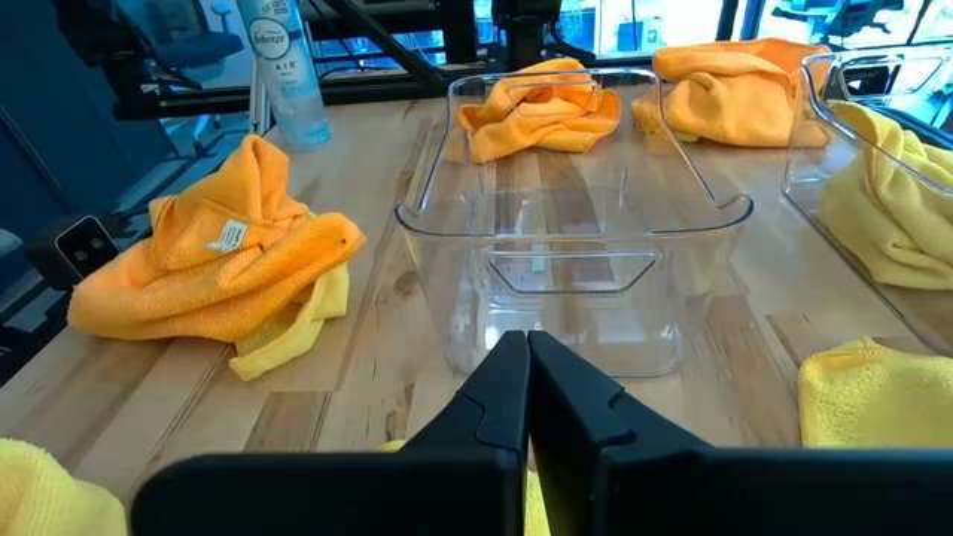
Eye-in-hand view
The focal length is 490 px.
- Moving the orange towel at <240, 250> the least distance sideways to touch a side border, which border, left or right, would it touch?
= left
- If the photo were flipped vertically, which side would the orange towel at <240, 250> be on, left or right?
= left
